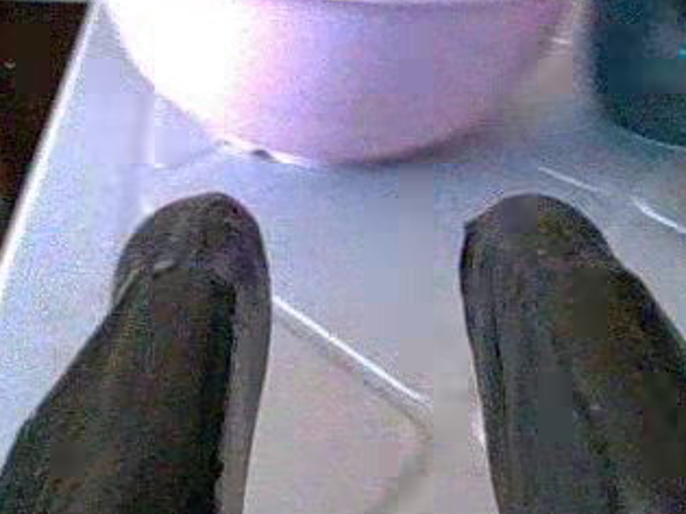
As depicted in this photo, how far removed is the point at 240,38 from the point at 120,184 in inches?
2.34

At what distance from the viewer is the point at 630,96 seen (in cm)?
27.4

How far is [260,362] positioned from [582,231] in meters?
0.04

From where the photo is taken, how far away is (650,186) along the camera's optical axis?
10.14 inches

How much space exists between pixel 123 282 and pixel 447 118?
0.15 m

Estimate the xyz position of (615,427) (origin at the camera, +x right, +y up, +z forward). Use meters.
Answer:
(0.019, -0.012, 0.065)

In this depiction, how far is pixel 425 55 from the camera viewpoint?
20.2cm

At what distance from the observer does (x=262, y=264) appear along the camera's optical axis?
0.332 ft

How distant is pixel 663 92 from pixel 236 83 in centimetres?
13.1

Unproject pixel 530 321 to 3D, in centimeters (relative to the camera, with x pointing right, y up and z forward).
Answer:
(1.7, -0.6, 8.0)

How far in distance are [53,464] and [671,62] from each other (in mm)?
238

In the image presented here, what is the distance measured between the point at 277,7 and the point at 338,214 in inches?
2.39

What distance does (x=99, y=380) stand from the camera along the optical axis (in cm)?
6.6

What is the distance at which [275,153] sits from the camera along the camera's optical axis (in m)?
0.24

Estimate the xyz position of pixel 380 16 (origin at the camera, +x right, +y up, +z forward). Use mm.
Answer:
(8, 53, 192)

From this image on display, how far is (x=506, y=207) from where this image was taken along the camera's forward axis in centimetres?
10.0

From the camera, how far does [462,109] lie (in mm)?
225

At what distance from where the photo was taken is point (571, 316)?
7.5cm
